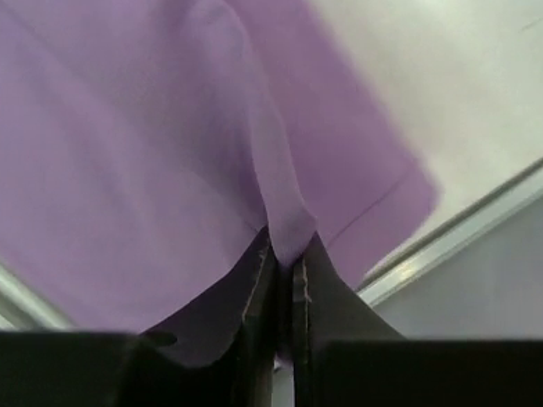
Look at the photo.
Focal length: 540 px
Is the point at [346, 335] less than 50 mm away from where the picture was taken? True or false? false
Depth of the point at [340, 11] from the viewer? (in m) Close to 0.215 m.
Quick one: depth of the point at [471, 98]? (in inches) The point at [471, 98] sits about 8.8 in away.
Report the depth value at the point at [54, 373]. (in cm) Its depth is about 3.4 cm.
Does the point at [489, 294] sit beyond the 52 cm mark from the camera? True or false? false
